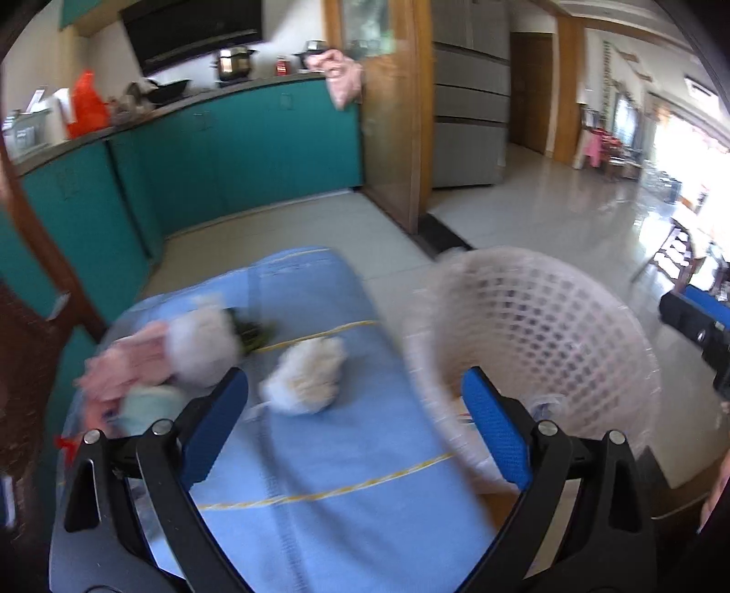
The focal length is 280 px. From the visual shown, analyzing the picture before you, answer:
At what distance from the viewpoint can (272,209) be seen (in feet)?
5.11

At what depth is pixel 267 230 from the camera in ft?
4.51

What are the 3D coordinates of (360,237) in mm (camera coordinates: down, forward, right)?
(-259, 1268, 29)

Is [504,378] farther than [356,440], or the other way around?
[504,378]

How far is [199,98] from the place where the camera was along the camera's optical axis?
1.00 meters

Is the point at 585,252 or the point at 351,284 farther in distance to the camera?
the point at 585,252

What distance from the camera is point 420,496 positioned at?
0.541ft

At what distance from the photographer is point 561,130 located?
259.8cm

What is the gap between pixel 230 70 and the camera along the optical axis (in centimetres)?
107.9

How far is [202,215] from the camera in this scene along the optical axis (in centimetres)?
141.3

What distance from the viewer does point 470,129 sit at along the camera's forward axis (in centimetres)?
143.0

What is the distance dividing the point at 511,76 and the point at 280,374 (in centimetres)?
510.4

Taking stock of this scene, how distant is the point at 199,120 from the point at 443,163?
143.2cm

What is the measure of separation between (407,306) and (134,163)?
1.46m

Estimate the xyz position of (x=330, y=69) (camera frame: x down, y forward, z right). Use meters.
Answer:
(-1.170, 1.113, -0.124)

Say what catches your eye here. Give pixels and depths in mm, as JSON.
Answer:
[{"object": "blue cloth", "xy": [320, 456], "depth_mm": 196}, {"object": "larger white wad", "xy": [205, 345], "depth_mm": 223}]

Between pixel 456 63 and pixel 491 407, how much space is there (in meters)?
1.80
